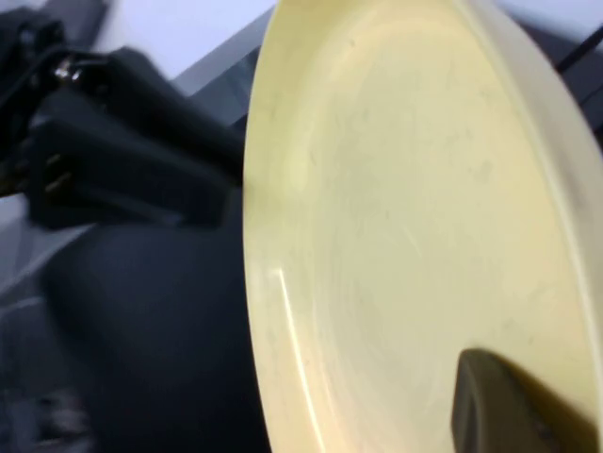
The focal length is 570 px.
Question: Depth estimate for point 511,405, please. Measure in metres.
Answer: Estimated at 0.092 m.

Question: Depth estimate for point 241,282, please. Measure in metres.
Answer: Estimated at 0.521 m.

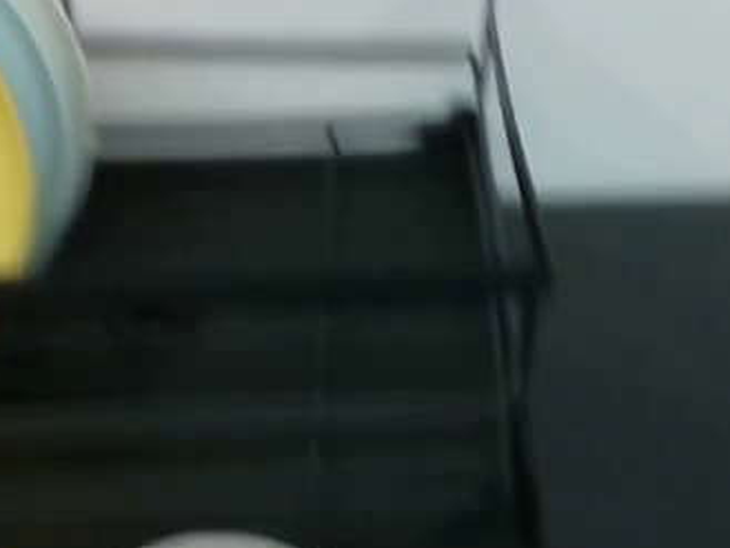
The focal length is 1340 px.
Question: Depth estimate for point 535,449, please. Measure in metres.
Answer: Estimated at 0.510 m.

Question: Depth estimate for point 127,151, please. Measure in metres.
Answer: Estimated at 0.706 m.

